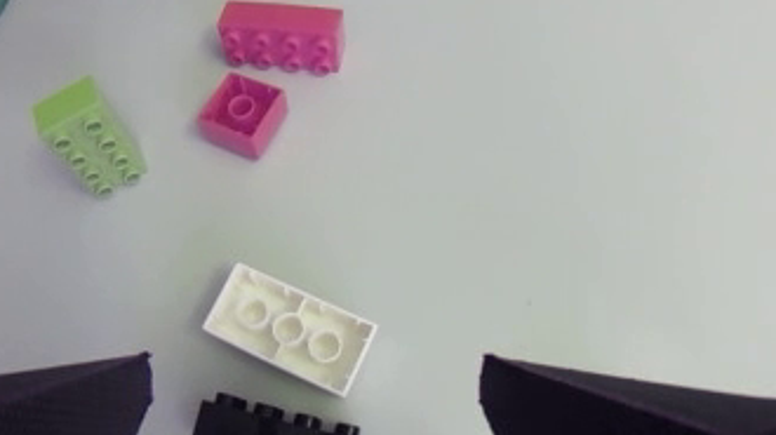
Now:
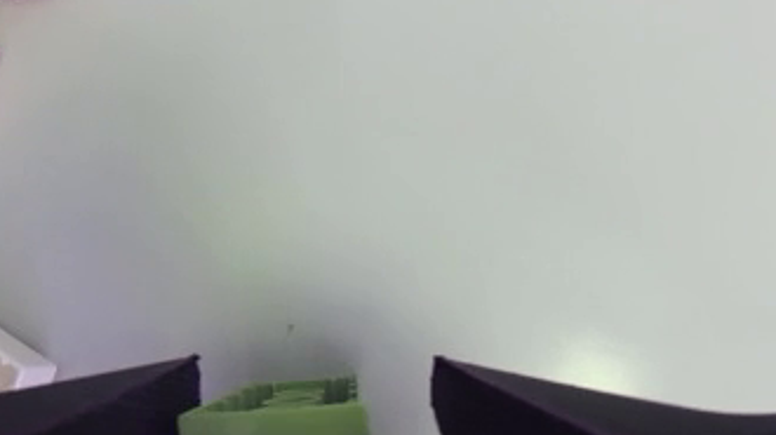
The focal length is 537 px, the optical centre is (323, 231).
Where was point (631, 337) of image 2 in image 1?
[708, 307]
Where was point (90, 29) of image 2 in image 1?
[368, 107]
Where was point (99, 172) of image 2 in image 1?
[396, 205]
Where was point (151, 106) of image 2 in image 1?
[427, 165]
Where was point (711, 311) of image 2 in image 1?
[750, 294]
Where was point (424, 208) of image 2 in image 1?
[596, 233]
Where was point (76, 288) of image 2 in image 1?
[385, 280]
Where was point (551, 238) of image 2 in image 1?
[662, 251]
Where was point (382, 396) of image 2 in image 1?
[584, 341]
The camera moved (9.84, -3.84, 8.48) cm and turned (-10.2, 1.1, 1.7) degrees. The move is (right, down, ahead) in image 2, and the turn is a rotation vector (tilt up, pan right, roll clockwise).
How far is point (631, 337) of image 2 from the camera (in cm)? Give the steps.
Match in image 1: (708, 307)
Lens distortion: too large to triangulate
Depth by eye ≈ 14.0 cm
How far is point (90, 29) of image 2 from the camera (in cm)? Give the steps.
Match in image 1: (368, 107)
Lens distortion: too large to triangulate
Depth by eye ≈ 17.0 cm
